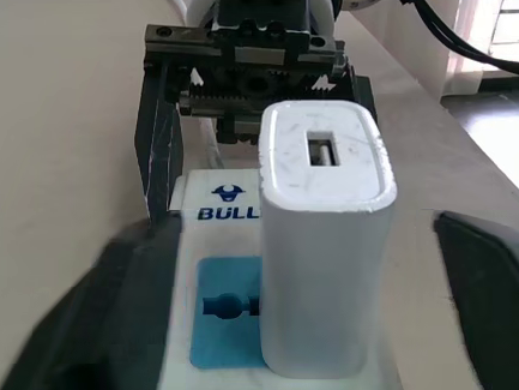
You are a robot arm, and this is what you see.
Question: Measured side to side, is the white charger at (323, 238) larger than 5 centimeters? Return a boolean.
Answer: False

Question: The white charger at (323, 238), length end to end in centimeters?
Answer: 6.2

